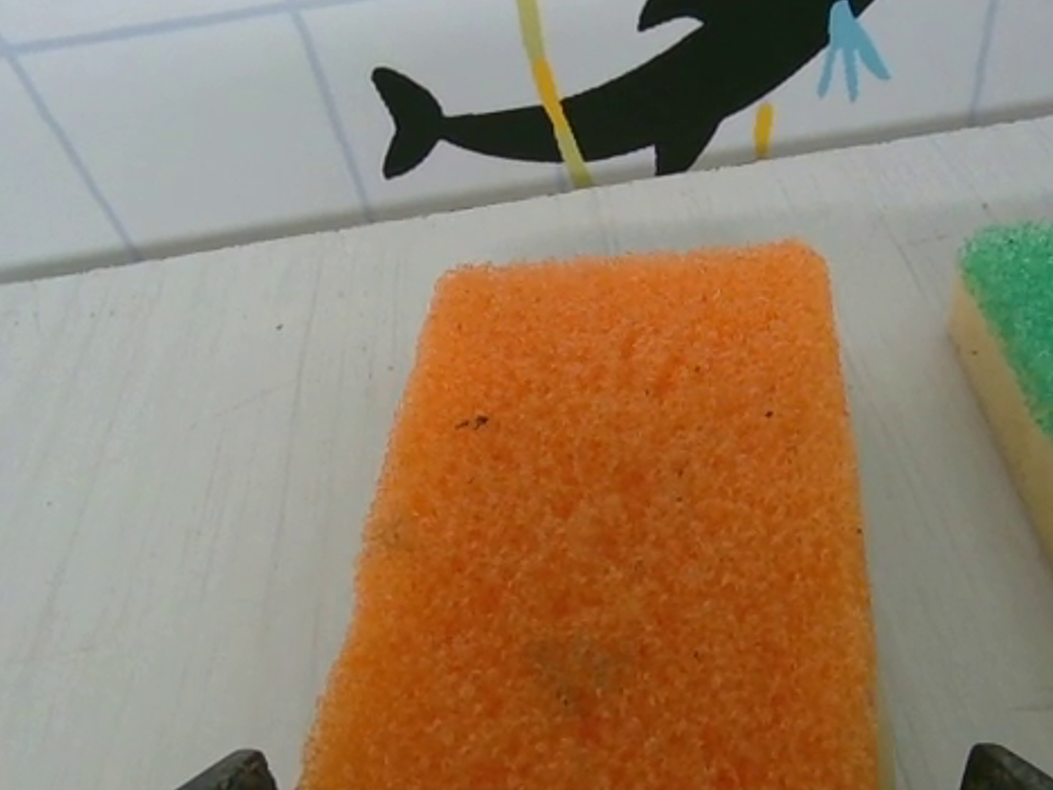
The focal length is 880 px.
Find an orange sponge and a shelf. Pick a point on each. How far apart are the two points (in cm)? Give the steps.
Orange sponge: pixel (601, 586), depth ≈ 10.5 cm
Shelf: pixel (97, 518), depth ≈ 15.2 cm
Offset in the image plane ≈ 8.8 cm
Depth offset = 15.2 − 10.5 = 4.7 cm
Straight-line distance = √(offset in the image plane² + depth offset²) = √(8.8² + 4.7²) = 10.0 cm
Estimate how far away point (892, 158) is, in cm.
19.8
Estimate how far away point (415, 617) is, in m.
0.10
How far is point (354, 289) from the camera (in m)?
0.19
